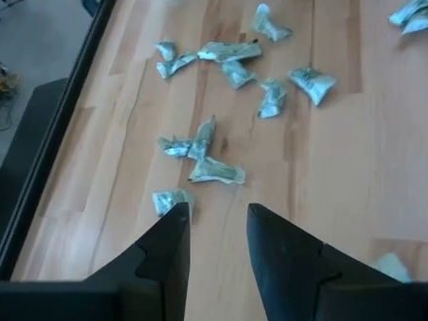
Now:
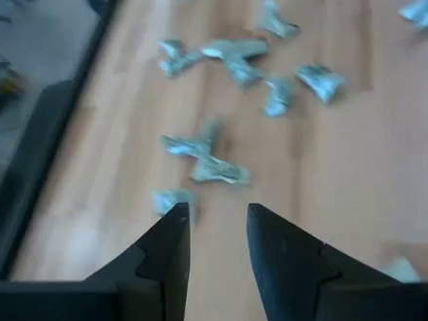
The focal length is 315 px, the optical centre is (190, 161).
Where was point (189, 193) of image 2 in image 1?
[187, 193]
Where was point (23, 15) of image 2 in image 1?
[14, 13]
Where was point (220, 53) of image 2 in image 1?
[214, 56]
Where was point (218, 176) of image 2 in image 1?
[214, 176]
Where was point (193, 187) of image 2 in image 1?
[191, 187]
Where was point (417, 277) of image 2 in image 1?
[407, 273]
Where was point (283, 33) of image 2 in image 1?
[275, 36]
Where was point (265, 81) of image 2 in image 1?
[259, 84]
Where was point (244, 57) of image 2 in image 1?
[238, 60]
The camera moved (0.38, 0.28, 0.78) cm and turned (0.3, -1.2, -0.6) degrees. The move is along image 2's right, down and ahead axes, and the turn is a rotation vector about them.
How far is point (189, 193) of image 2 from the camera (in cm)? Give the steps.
Match in image 1: (187, 193)
Lens distortion: small
With the camera's turn undone = (187, 193) rotated by (-0.3, 1.2, 0.6) degrees = (193, 195)
Shift in x = 193 - 189 = 4 px, too small to triangulate
Estimated depth ≈ 31.2 cm
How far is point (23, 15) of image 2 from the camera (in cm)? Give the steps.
Match in image 1: (14, 13)
Lens distortion: small
With the camera's turn undone = (14, 13) rotated by (-0.3, 1.2, 0.6) degrees = (24, 15)
Shift in x = 24 - 23 = 1 px, too small to triangulate
Estimated depth ≈ 357.6 cm
